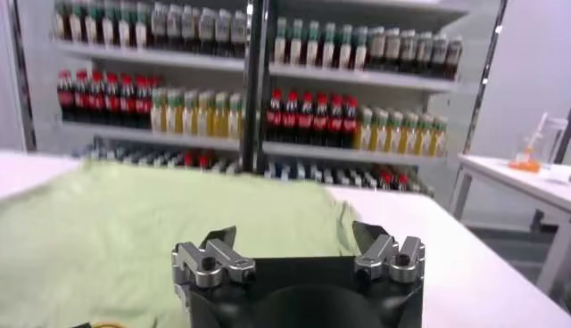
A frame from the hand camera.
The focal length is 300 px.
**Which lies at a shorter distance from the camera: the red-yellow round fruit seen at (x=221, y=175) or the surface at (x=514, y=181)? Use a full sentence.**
I can't tell, because I don't see any red-yellow round fruit.

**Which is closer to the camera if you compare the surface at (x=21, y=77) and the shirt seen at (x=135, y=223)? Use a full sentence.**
In this photo, of the surface at (x=21, y=77) and the shirt seen at (x=135, y=223), the one closer to the camera is the shirt seen at (x=135, y=223).

